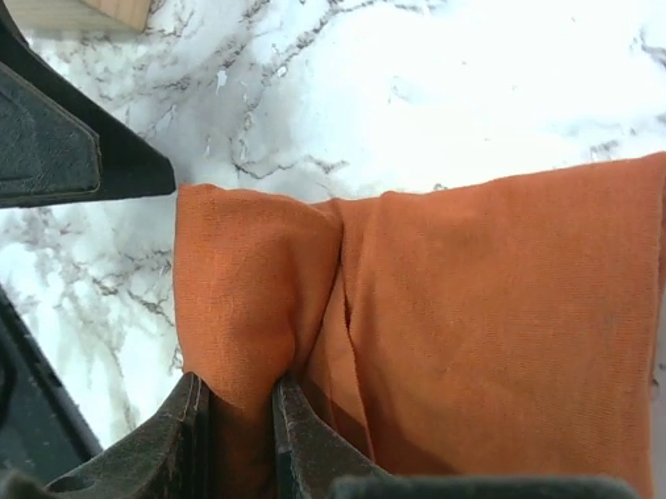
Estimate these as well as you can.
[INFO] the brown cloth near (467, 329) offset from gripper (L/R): 5 cm right
